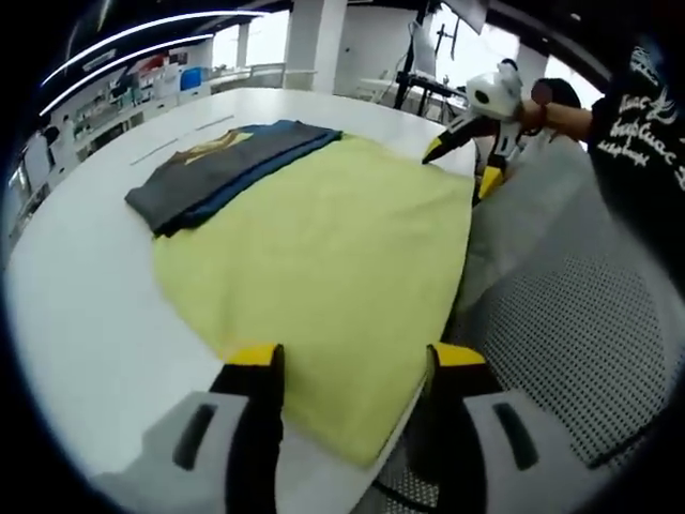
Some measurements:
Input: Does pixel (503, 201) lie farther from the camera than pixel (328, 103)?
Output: No.
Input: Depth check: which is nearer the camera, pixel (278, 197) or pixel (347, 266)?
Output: pixel (347, 266)
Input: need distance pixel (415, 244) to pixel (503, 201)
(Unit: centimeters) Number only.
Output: 13.1
